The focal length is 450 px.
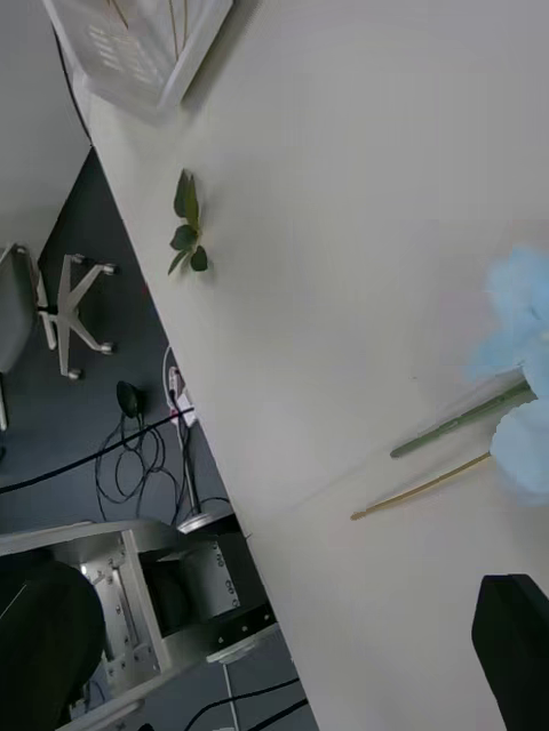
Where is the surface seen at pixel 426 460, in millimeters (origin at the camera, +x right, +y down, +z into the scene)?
(119, 71, 338)

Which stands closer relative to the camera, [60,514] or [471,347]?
[471,347]

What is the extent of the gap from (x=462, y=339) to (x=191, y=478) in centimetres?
156.5

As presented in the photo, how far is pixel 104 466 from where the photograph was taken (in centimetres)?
226.5

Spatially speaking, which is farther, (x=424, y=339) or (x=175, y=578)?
(x=175, y=578)

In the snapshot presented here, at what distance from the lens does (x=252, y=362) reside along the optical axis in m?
0.474

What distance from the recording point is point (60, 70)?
202.8cm

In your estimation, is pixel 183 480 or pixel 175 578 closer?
pixel 175 578

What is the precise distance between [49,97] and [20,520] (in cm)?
267.1

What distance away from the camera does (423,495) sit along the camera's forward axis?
33.8cm

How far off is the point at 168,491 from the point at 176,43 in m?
1.614

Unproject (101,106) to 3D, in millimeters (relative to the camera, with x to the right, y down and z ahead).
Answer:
(-281, -438, 747)

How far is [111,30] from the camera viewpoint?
642 millimetres

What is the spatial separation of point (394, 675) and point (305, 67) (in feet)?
1.791

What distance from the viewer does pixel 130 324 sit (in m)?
2.112

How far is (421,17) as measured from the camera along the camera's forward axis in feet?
1.152

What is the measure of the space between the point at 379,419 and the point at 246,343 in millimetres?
175

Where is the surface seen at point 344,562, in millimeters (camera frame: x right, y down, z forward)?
(66, 169, 386)

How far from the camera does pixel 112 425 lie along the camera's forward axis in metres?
2.205

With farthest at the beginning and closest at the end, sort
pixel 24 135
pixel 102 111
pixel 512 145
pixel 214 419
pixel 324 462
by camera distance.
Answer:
pixel 24 135
pixel 102 111
pixel 214 419
pixel 324 462
pixel 512 145

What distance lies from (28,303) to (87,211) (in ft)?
2.604

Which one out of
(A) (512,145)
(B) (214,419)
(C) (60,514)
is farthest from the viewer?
(C) (60,514)

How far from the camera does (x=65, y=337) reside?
2367mm
